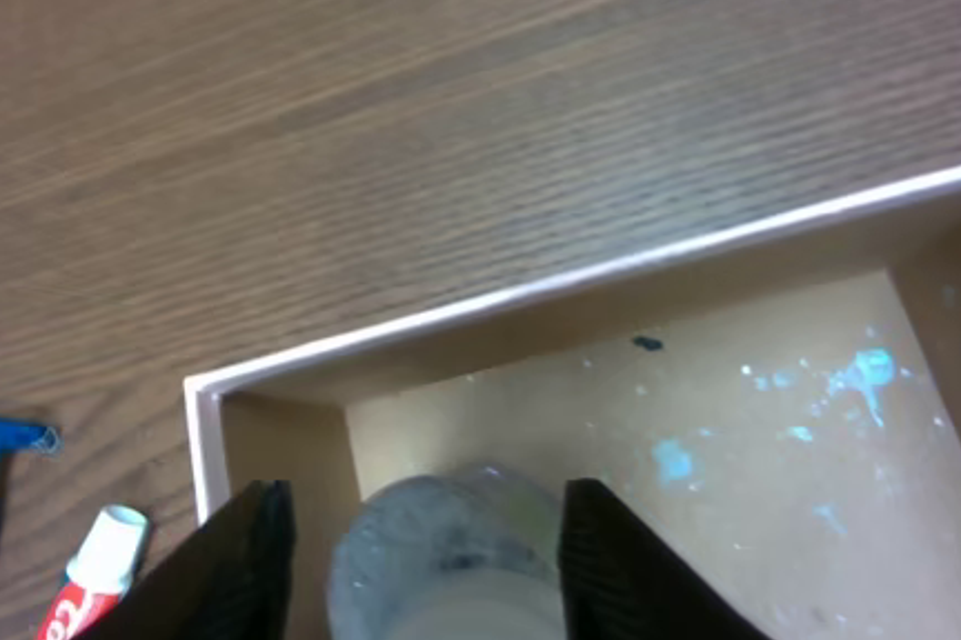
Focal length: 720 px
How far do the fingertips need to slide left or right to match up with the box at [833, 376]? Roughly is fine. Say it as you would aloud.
thirteen centimetres to the right
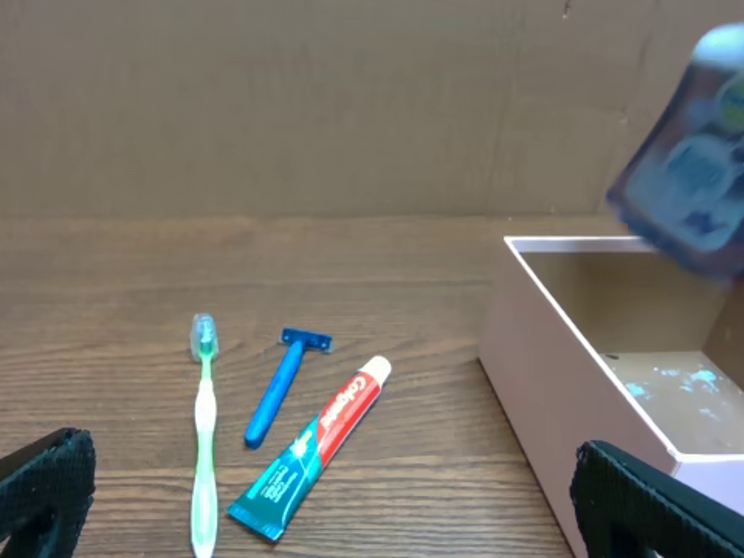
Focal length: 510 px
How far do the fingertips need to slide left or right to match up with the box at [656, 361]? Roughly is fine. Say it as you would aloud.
twenty-five centimetres to the right
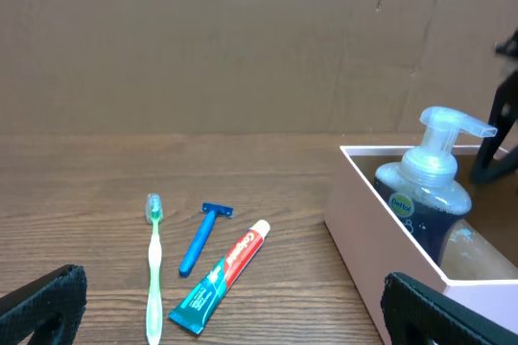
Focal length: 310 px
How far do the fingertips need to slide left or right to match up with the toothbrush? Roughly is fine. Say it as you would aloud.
nine centimetres to the left
